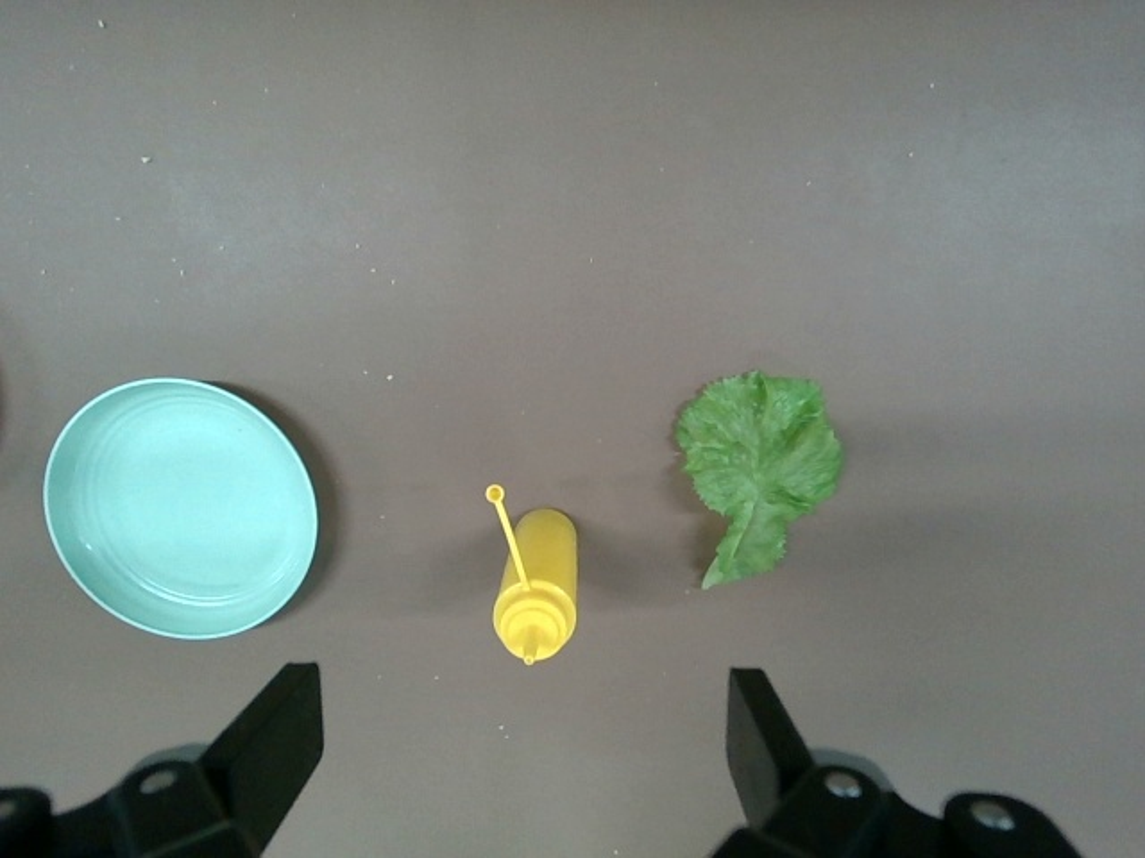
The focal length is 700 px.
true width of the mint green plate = 199 mm
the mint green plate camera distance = 520 mm
